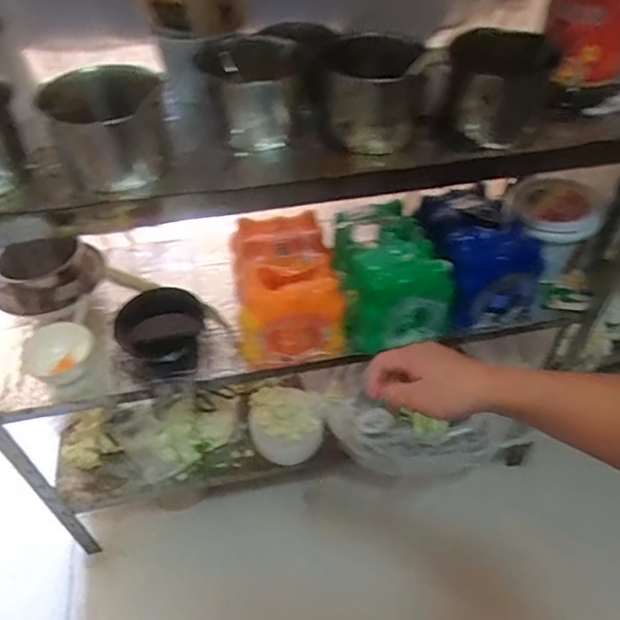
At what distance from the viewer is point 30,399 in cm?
94.4

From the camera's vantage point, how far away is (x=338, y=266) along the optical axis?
1004mm

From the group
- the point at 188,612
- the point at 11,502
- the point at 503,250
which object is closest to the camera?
the point at 503,250

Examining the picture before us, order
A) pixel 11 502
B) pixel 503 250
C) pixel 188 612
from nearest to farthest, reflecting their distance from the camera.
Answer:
pixel 503 250 → pixel 188 612 → pixel 11 502

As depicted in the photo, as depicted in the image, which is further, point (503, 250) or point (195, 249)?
point (195, 249)

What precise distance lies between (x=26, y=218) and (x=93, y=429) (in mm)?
669

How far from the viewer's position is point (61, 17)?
0.845m

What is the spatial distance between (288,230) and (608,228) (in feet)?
1.979

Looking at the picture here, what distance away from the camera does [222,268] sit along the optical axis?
1166 mm

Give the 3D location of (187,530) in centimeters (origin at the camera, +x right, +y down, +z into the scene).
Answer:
(-31.7, 56.8, 142.9)

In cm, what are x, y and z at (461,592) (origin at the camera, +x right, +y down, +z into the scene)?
(36.1, 67.4, 132.1)

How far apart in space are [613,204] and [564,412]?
0.693 meters

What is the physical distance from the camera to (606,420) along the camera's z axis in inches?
17.98

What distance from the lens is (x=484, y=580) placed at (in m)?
1.316

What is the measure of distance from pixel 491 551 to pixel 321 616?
1.436 ft

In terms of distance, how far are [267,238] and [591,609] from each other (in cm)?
105.7

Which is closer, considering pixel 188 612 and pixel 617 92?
pixel 617 92

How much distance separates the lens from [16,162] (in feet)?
2.390

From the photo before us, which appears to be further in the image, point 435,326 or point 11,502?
point 11,502

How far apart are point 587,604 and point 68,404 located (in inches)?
45.59

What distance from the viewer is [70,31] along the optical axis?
0.855 meters

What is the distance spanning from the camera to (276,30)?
867 millimetres

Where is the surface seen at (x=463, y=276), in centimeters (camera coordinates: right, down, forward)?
(26.6, -5.7, 96.2)
